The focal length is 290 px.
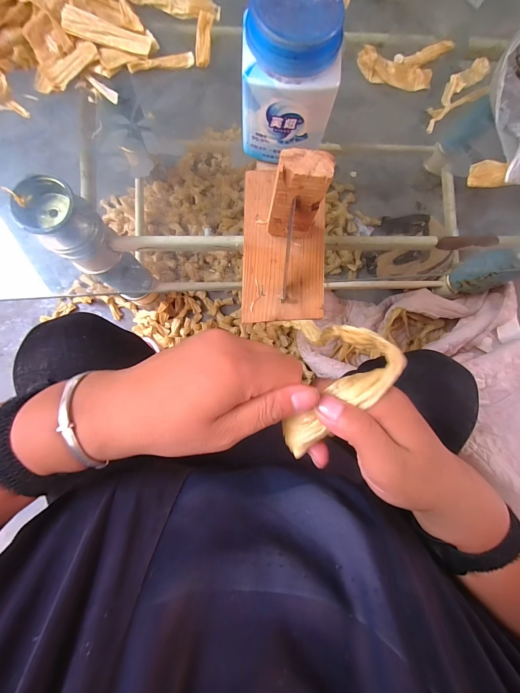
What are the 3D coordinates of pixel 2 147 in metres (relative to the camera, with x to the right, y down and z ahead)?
(-0.303, -0.235, 0.343)

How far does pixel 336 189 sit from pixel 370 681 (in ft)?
3.04

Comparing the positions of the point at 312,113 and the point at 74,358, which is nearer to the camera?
the point at 312,113

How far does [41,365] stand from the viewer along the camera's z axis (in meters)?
0.31

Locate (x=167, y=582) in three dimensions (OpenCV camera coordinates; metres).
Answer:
(-0.052, 0.133, 0.164)

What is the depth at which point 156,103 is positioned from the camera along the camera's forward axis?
354 millimetres

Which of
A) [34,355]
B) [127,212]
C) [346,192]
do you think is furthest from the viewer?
[346,192]

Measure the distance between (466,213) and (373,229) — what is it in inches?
8.43

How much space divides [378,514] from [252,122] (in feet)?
1.19

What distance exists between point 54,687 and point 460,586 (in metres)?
0.26

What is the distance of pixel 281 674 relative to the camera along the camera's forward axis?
0.466ft

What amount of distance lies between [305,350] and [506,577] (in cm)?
52.9

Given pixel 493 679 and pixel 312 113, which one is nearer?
pixel 493 679

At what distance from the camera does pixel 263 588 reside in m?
0.17

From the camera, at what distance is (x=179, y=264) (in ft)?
2.38

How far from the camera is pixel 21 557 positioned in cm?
17.3

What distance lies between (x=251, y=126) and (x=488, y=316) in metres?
0.64

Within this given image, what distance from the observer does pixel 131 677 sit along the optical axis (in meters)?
0.13

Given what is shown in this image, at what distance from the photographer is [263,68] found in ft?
0.79

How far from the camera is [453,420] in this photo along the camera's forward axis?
0.37 m

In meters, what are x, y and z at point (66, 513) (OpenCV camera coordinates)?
(-0.133, 0.114, 0.200)

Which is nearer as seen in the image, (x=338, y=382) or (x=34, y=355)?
(x=338, y=382)

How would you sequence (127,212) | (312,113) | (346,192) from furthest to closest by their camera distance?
1. (346,192)
2. (127,212)
3. (312,113)
